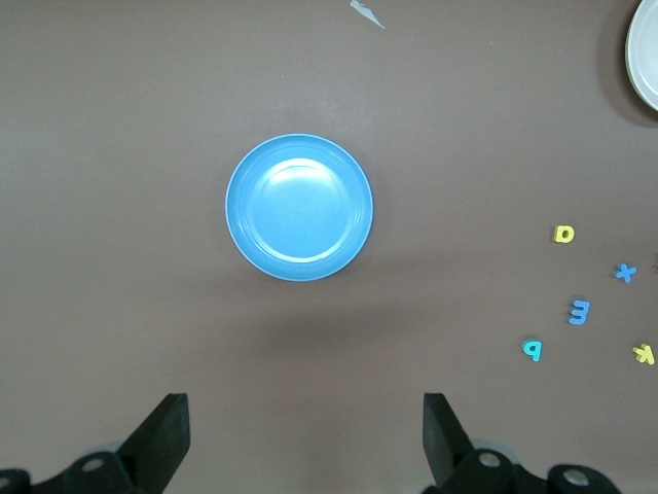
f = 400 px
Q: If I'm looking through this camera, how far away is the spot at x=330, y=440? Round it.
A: 62 centimetres
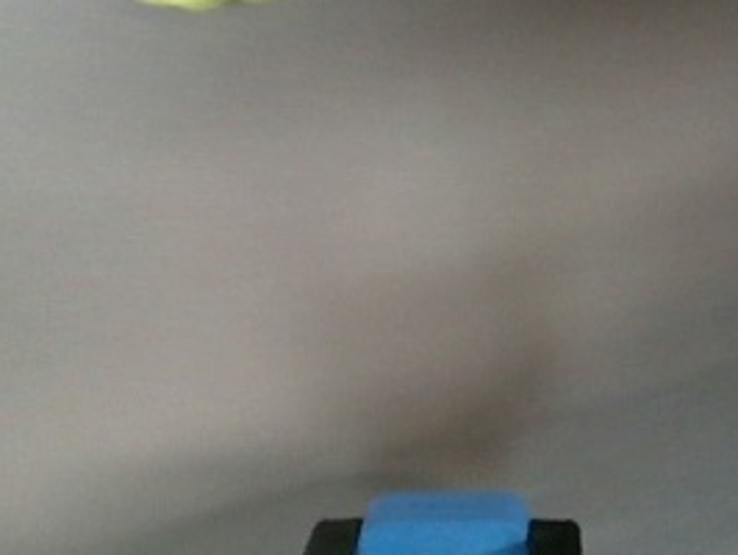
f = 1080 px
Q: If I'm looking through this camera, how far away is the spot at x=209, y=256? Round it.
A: 17 centimetres
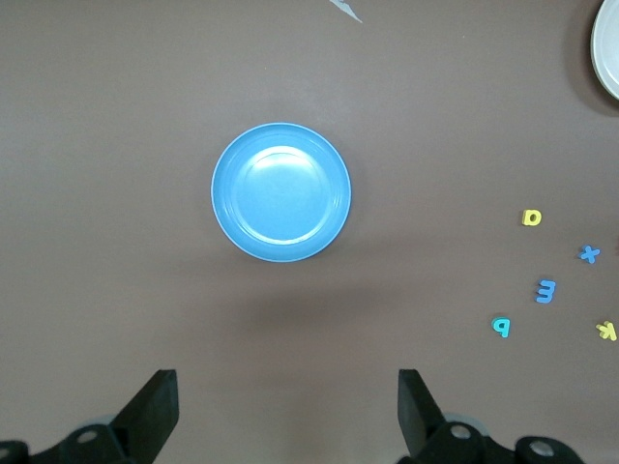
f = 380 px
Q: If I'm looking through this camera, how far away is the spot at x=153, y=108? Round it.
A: 53 centimetres
